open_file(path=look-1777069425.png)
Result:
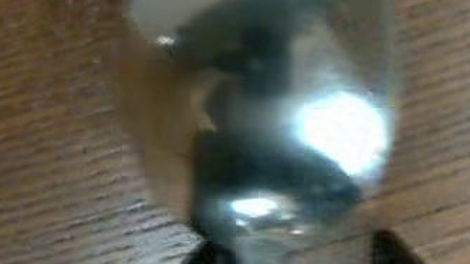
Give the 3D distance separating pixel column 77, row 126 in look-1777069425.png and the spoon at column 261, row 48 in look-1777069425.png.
1.6 in
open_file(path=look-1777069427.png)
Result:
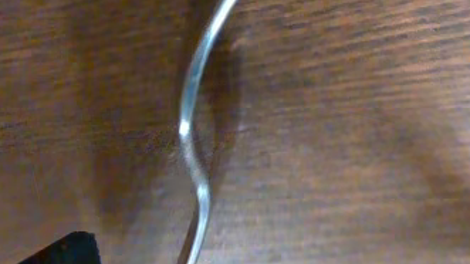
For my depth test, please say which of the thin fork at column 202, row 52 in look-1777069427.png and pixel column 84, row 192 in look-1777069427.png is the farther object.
Pixel column 84, row 192 in look-1777069427.png
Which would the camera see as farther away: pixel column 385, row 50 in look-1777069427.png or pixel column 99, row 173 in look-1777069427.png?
Pixel column 99, row 173 in look-1777069427.png
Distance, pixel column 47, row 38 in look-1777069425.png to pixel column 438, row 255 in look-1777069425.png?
3.5 in
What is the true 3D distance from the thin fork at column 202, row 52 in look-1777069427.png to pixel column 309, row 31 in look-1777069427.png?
0.8 in
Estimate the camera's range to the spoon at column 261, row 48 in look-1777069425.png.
2.9 in
